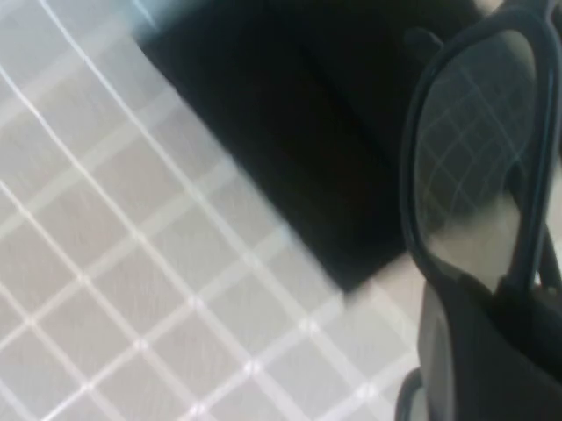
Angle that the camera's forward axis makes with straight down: 7°
